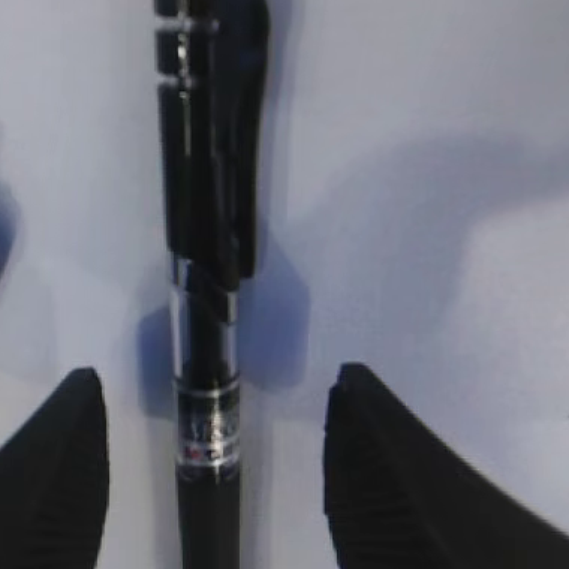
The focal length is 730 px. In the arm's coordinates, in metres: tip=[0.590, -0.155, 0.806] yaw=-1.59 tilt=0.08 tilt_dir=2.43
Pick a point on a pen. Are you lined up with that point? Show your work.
Pen: pixel (205, 276)
Going straight down, the gripper lands at: (211, 387)
Error right in the image ~ 0.000 m
Error up in the image ~ 0.020 m
Image right, in the arm's axes = (cos(yaw), sin(yaw)) = (cos(-1.59), sin(-1.59)) = (-0.019, -1.000)
Image up, in the arm's axes = (-sin(yaw), cos(yaw)) = (1.000, -0.019)
Move = error right * image right + error up * image up = 0.000 * (-0.019, -1.000) + 0.020 * (1.000, -0.019) = (0.020, 0.000) m
New position = tip + move = (0.590, -0.155) + (0.020, 0.000) = (0.610, -0.155) m
Distance to move = sqrt(0.020**2 + 0.000**2) = 0.02000 m
Lined up (within 0.02 m)? 0.02000 >= 0.02, so no
